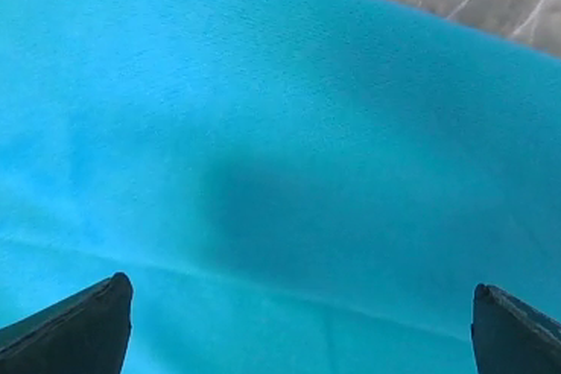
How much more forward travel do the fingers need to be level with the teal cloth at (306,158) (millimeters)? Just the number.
54
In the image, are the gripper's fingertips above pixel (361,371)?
yes
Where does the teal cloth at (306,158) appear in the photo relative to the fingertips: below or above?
above
